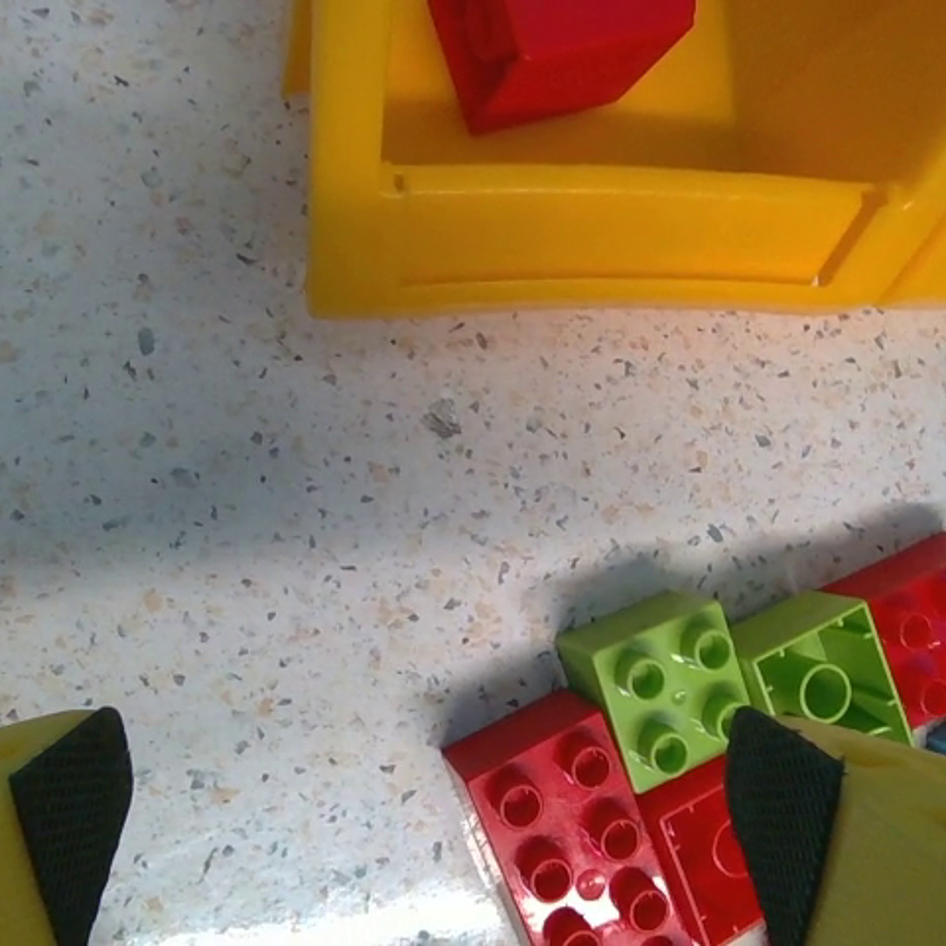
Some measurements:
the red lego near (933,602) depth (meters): 0.18
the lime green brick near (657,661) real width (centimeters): 3
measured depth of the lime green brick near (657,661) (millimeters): 154
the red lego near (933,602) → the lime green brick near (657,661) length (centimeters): 8
